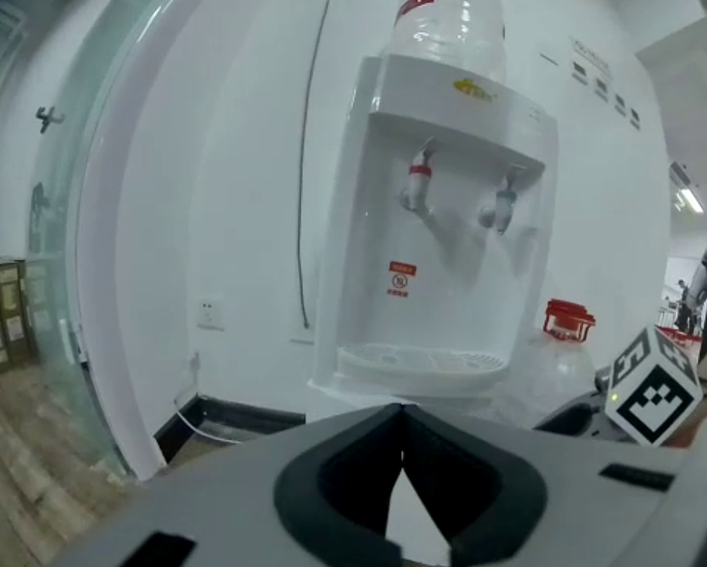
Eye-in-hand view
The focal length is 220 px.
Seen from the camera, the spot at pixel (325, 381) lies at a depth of 28.1 cm.
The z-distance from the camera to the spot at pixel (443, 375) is 25.1 cm.
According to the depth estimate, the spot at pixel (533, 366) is 38.3 cm from the camera.
